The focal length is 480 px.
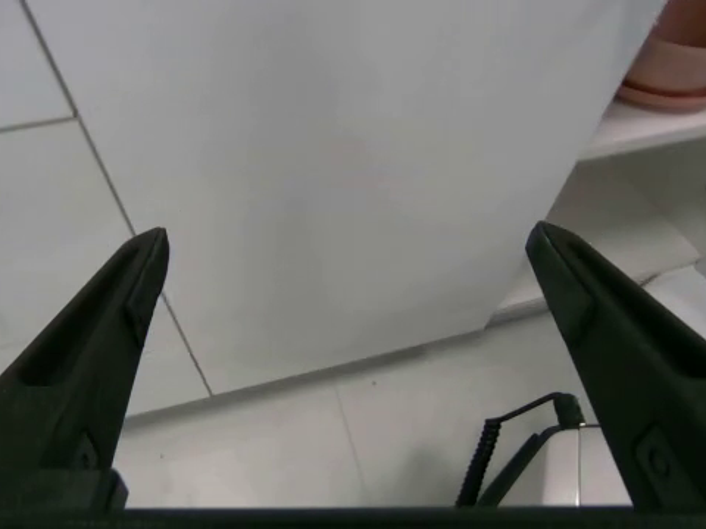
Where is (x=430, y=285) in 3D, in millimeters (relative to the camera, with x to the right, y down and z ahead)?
(79, 23, 505)

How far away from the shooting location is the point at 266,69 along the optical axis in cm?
24.5

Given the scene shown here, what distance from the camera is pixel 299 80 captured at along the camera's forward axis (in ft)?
0.842

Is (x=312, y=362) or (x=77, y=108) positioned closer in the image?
(x=77, y=108)

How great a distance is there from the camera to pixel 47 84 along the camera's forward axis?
21.6 centimetres

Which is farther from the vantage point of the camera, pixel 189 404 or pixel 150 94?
pixel 189 404

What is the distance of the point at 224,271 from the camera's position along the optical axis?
37.7 centimetres

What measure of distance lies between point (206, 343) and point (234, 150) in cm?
24.6

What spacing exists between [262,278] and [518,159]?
0.732 ft

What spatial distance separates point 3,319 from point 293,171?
257mm

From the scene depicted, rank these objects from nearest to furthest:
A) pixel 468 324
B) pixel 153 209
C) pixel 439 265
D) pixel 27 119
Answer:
pixel 27 119, pixel 153 209, pixel 439 265, pixel 468 324

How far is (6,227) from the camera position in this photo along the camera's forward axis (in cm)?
27.7

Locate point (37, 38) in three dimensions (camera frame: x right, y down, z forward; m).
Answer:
(-0.137, -0.098, 0.198)

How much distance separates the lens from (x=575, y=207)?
80.8 centimetres

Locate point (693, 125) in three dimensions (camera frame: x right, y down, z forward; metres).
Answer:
(0.330, -0.135, 0.491)

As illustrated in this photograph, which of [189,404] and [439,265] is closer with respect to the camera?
[439,265]

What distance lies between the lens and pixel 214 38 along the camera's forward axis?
224mm

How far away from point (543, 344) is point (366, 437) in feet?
1.083

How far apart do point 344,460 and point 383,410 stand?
92 mm

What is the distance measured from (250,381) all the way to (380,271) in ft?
0.795

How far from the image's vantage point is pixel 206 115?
0.257 meters

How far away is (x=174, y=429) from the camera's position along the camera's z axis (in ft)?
2.194

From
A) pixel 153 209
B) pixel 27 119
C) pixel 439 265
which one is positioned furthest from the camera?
pixel 439 265
